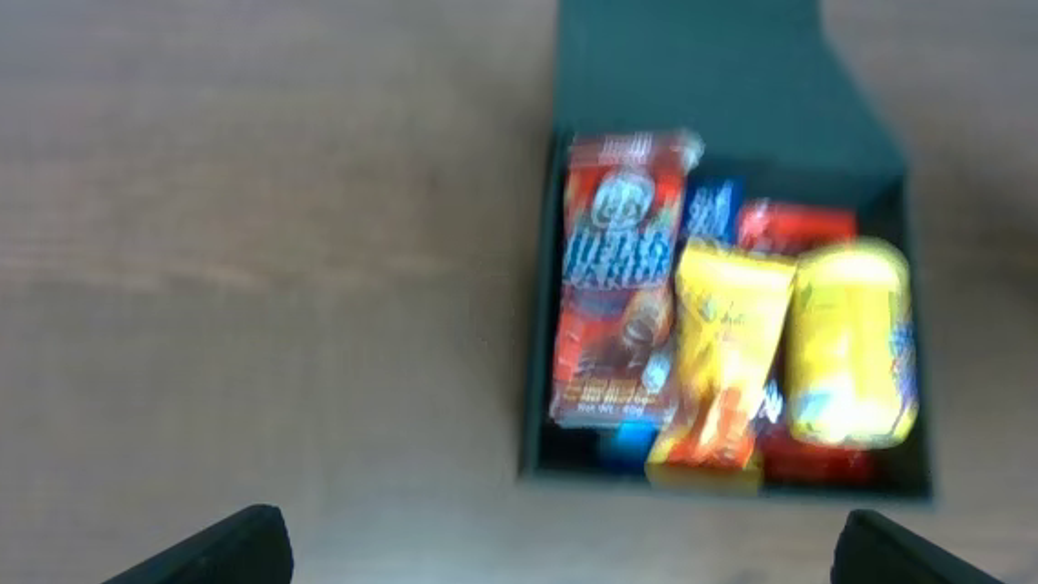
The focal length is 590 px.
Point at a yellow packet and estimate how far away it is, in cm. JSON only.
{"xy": [732, 285], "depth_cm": 29.3}
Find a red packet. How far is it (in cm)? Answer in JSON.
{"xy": [628, 166], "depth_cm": 30.1}
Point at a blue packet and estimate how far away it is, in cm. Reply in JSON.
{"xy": [712, 203], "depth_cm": 33.3}
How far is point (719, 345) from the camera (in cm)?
29.0
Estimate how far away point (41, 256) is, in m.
0.35
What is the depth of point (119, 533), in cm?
31.4
